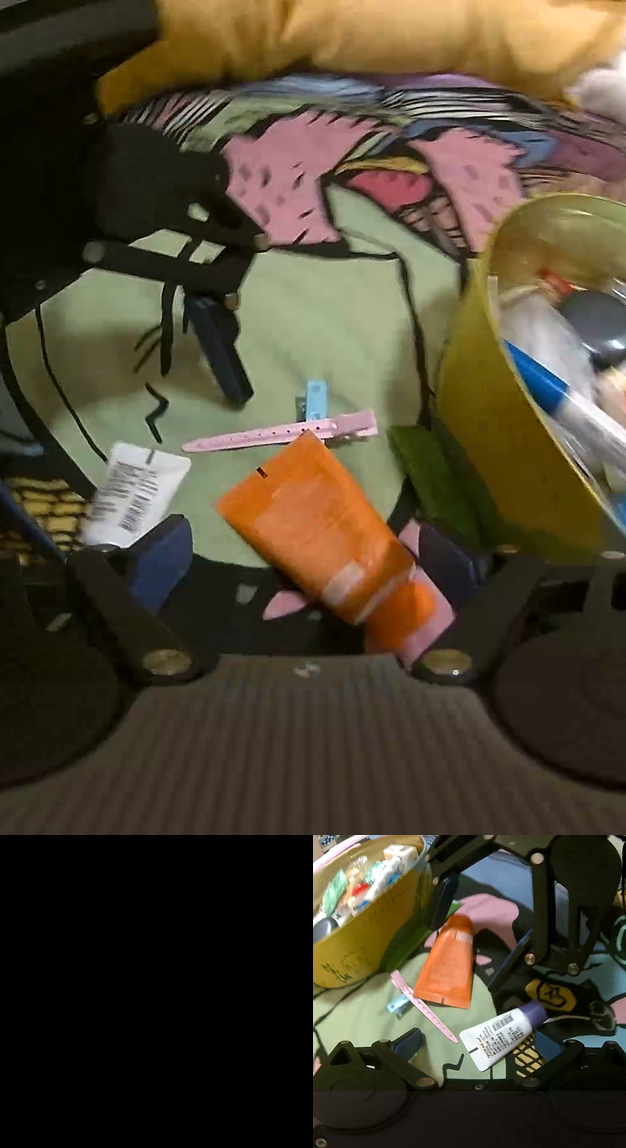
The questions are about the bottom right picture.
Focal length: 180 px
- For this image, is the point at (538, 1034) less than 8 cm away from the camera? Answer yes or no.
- No.
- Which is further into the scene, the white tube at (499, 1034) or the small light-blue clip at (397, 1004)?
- The small light-blue clip.
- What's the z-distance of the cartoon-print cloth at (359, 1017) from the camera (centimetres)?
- 16.0 cm.
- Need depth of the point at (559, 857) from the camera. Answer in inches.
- 2.8 in.
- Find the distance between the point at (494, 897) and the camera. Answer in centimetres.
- 20.4 cm.
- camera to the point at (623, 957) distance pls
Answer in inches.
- 6.1 in.
